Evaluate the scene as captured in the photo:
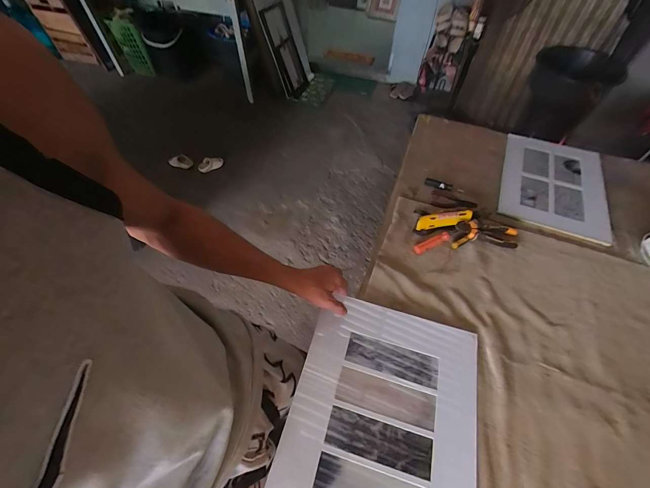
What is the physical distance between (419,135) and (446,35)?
1.620m

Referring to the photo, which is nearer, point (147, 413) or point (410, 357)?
point (147, 413)

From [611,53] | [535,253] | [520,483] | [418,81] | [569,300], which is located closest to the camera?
[520,483]

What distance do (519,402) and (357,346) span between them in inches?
11.19

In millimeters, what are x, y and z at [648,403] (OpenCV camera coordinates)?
(544, 269, 495)

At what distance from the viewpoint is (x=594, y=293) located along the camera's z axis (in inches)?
24.10

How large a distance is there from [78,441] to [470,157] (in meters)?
0.898

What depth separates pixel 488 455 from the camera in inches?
17.90

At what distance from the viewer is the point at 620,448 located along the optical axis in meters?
0.461

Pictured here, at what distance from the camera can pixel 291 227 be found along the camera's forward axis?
1720 mm

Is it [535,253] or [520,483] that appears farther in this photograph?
[535,253]

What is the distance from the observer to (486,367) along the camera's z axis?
0.530 m

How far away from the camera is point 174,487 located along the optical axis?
31.7cm

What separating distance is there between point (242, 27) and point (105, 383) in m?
2.749

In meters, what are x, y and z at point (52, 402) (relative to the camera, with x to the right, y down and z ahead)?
(-0.152, 0.088, 0.164)

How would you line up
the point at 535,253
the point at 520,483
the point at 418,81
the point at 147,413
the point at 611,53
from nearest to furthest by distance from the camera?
the point at 147,413 → the point at 520,483 → the point at 535,253 → the point at 611,53 → the point at 418,81

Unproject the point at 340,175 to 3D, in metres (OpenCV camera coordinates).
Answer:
(0.105, -0.464, 1.990)

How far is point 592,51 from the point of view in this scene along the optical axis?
180.0 cm

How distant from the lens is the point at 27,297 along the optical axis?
0.148 meters

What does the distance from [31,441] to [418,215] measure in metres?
0.721

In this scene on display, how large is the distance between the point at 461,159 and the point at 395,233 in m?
0.310

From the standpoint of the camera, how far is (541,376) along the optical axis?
1.722 ft

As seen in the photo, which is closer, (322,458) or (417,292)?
(322,458)
